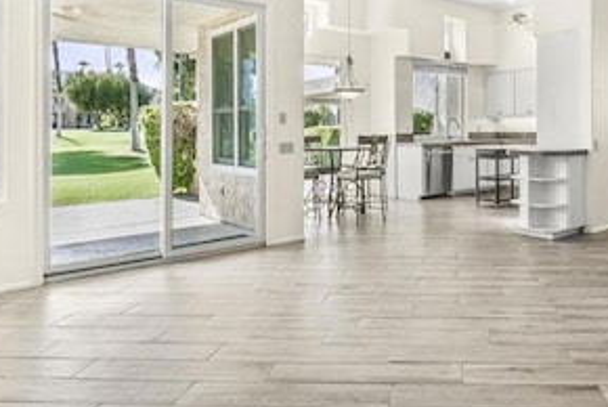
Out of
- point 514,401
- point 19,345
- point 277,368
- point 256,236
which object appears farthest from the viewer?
point 256,236

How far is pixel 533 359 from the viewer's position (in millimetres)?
2935

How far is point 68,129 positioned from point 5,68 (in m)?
0.72

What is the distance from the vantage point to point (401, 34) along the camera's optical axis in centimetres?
1013

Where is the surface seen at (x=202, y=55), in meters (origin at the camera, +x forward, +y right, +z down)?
(6.38, -0.96, -1.50)

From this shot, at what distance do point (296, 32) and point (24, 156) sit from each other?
2.70 meters

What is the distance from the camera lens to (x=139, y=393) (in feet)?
9.70

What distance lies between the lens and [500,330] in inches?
134

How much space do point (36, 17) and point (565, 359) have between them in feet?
14.3

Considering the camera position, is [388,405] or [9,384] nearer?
[388,405]

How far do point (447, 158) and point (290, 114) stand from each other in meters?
4.86

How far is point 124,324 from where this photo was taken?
4.03 meters

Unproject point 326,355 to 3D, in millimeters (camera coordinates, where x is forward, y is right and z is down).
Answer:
(3233, 139, 757)

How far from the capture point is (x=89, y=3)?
551 centimetres

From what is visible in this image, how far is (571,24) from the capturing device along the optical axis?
6279 millimetres

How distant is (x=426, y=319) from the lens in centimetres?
369

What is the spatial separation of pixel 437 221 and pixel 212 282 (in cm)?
359

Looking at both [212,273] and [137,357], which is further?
[212,273]

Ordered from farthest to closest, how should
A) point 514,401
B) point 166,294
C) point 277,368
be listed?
1. point 166,294
2. point 277,368
3. point 514,401

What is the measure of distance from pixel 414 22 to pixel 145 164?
596cm

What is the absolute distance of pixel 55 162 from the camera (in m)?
5.34

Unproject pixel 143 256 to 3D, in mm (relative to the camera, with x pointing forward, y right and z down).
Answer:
(5766, -1302, 429)

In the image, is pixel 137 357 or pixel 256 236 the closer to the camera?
pixel 137 357
